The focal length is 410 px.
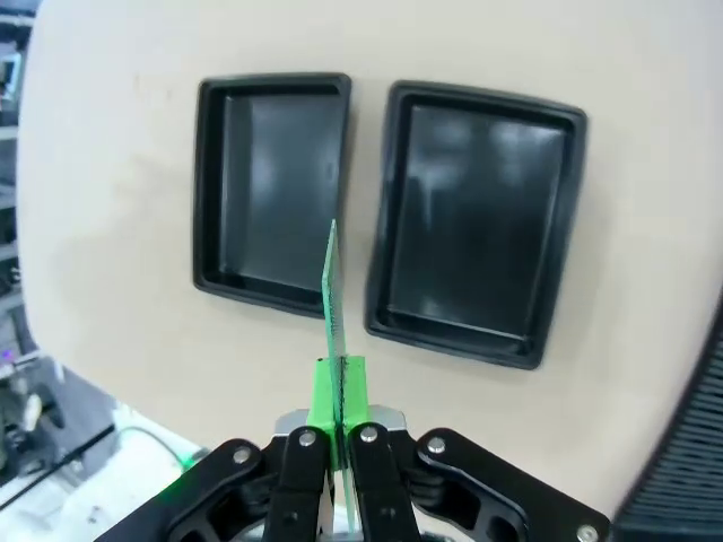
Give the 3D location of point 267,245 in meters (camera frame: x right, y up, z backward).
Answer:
(-0.085, 0.031, -0.356)

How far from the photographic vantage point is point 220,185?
350mm

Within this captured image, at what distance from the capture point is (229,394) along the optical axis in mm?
418

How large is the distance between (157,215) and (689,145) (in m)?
0.494

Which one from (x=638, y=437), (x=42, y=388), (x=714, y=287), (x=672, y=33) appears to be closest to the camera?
(x=672, y=33)

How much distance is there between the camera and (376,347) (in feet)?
1.145

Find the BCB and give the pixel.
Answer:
(332, 287)

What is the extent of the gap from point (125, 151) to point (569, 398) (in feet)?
1.661

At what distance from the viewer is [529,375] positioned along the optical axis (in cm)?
31.3

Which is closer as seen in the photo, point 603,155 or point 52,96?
point 603,155

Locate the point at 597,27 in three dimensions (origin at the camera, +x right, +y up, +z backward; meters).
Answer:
(0.176, 0.190, -0.230)

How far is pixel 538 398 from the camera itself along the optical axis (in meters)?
0.314

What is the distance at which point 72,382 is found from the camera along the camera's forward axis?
2.086 m

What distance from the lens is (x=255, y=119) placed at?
329 millimetres

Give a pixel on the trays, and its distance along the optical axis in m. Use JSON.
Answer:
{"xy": [278, 186], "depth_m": 0.339}

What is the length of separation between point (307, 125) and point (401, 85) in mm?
92

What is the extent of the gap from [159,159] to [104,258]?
0.159 metres

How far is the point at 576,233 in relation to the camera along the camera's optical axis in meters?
0.276

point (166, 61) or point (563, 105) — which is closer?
point (563, 105)
